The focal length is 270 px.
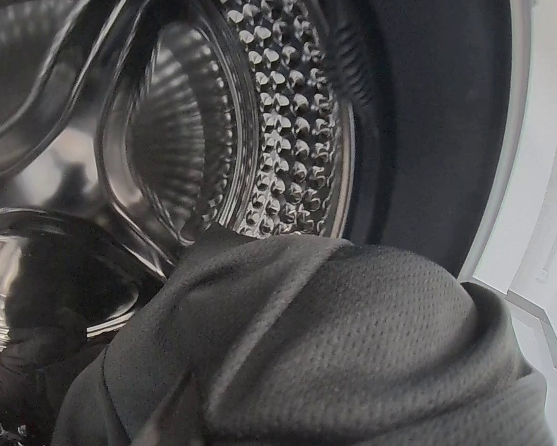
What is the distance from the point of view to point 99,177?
23.1 cm

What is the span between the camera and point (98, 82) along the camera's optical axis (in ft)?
0.650

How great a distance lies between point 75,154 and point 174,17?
197mm

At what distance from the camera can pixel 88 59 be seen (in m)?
0.186

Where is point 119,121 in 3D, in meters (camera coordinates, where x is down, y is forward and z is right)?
(-0.106, 0.227, -0.157)

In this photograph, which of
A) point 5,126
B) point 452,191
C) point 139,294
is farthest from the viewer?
point 139,294

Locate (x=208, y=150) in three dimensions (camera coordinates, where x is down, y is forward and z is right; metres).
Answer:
(-0.100, 0.350, -0.094)

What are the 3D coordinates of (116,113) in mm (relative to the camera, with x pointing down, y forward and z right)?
(-112, 222, -157)

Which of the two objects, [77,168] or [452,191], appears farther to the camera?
[77,168]

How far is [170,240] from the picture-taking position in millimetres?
343

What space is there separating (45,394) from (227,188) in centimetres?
33.2

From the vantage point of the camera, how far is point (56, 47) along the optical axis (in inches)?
6.46

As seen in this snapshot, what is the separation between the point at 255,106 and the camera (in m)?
0.339

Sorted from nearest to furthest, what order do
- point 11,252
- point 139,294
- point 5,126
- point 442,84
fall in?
point 442,84 < point 5,126 < point 11,252 < point 139,294

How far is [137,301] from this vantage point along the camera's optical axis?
0.338 m

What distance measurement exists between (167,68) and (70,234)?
224 mm

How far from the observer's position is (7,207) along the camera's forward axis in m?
0.174

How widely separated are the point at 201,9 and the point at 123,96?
150 millimetres

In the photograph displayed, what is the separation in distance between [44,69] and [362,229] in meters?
0.298

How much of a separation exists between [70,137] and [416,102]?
10.57 inches

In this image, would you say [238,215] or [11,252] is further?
[238,215]

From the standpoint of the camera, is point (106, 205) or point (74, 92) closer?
point (74, 92)

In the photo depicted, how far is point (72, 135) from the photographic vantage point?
19.5 centimetres
